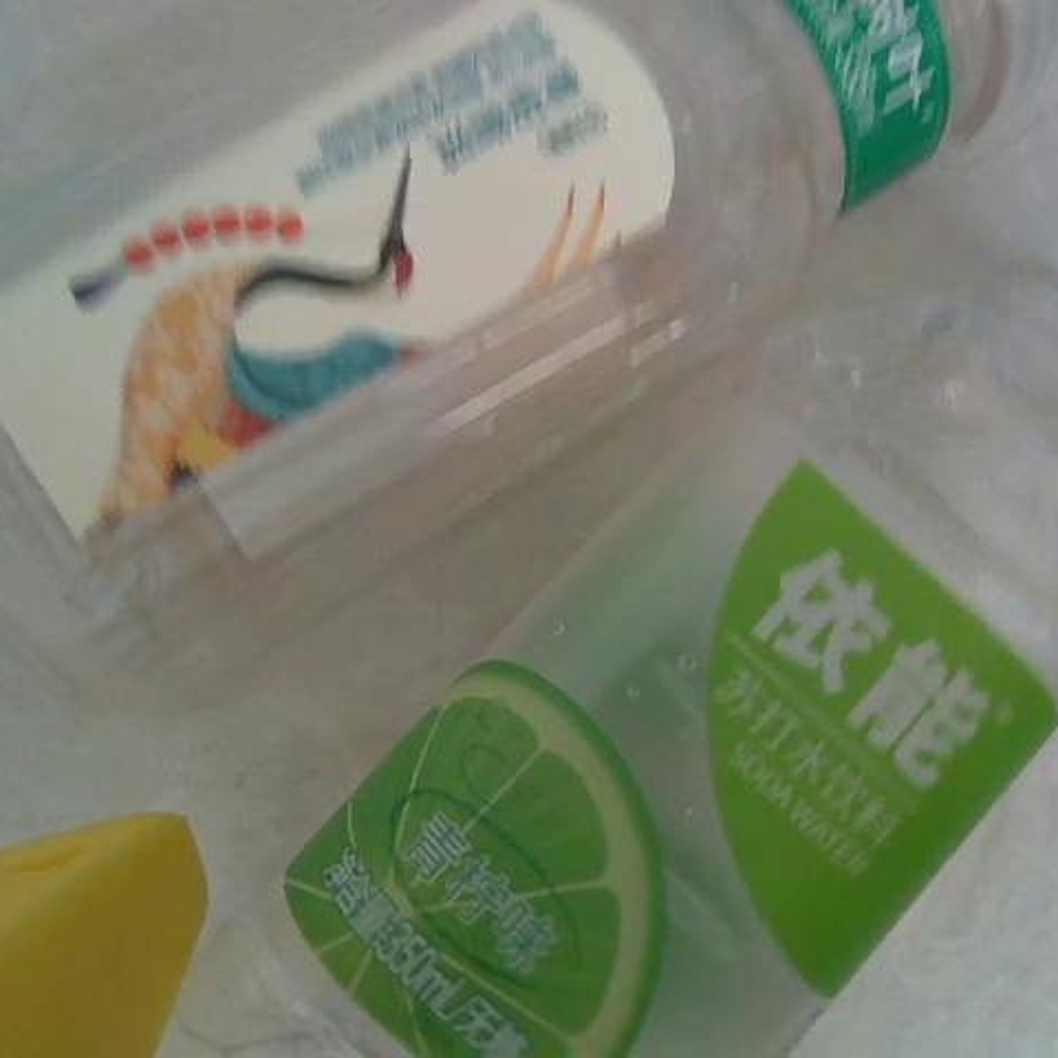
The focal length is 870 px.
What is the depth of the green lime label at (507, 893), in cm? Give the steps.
Physical span ~ 3.6 cm
Edges: (376, 769), (642, 1020)
Apparent span = sqrt((642 - 376)**2 + (1020 - 769)**2) = 366 px
Depth = focal length * physical span / apparent span = 870 * 3.6 / 366 = 8.6 cm
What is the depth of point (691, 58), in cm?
9.9
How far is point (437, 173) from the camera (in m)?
0.09
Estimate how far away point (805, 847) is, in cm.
8.5
